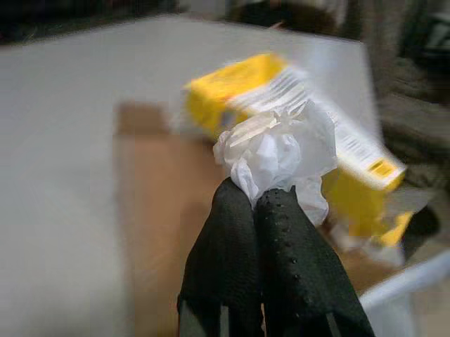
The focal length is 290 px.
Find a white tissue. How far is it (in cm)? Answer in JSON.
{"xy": [282, 149], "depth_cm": 9.6}
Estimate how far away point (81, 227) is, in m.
0.222
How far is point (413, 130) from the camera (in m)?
0.957
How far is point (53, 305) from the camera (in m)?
0.172
